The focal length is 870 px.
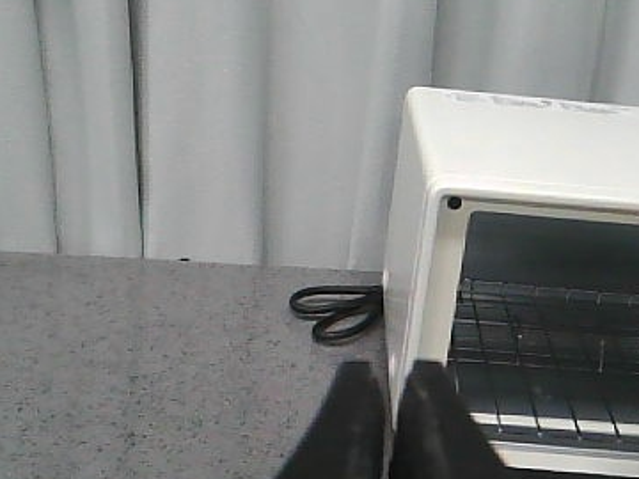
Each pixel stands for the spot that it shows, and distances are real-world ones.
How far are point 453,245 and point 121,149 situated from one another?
362 mm

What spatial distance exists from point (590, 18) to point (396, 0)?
0.579 feet

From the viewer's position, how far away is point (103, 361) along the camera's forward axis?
65.4cm

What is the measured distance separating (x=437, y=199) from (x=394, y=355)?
5.55 inches

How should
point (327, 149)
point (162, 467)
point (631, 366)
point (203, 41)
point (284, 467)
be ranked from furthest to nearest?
point (327, 149), point (203, 41), point (631, 366), point (162, 467), point (284, 467)

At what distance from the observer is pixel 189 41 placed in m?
0.710

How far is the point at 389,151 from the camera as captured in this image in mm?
747

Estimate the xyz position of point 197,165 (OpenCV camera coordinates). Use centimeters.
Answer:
(-10.4, -6.4, 75.8)

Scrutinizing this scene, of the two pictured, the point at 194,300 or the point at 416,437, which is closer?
the point at 416,437

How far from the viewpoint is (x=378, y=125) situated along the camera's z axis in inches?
29.03

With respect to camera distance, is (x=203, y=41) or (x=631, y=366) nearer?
(x=631, y=366)

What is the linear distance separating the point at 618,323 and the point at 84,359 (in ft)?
1.362

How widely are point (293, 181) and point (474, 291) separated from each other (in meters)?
0.189

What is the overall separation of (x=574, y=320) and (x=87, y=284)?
40.3 centimetres

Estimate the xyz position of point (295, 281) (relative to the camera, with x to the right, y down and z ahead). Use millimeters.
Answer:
(-21, 36, 778)

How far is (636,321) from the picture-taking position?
0.703 meters

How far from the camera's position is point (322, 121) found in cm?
75.0

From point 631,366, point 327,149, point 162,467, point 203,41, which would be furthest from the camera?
point 327,149

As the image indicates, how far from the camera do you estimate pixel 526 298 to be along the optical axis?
0.714 meters

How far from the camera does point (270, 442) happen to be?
0.584 metres

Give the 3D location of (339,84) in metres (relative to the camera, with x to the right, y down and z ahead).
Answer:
(0.017, -0.132, 0.736)

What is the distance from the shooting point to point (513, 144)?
21.25 inches

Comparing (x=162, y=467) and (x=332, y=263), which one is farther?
(x=332, y=263)
